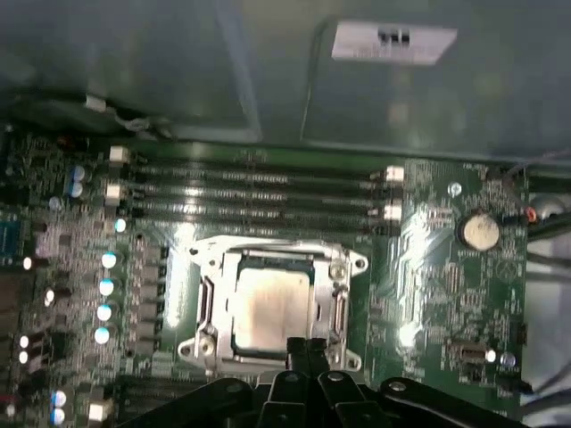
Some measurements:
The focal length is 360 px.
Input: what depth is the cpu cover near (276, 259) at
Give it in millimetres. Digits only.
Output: 199
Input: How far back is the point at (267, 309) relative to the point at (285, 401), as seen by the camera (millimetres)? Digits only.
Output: 97
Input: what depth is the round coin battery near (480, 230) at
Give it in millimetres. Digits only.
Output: 196
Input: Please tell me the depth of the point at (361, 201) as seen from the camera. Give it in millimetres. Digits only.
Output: 199
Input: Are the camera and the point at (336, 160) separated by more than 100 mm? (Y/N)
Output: Y.
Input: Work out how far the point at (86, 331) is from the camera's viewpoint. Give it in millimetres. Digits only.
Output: 198
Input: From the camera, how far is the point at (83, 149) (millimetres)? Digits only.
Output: 204
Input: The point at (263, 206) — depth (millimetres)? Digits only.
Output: 201
